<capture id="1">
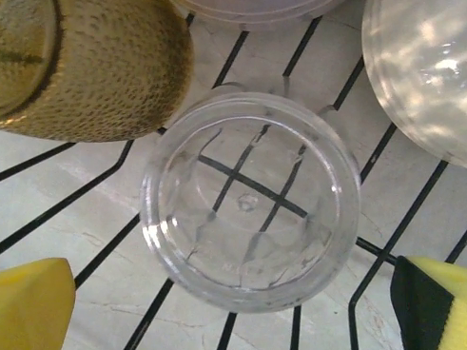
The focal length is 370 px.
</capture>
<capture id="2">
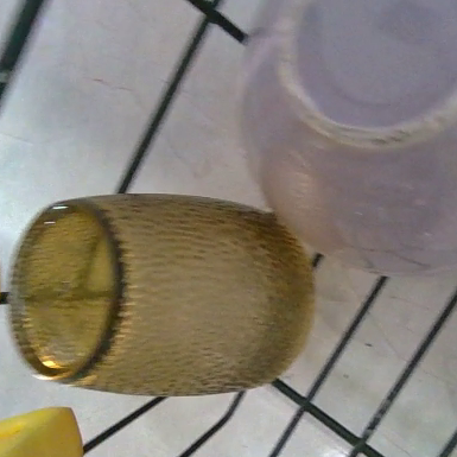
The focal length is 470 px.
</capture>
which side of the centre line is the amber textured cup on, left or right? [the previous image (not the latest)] left
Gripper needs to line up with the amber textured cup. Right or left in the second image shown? left
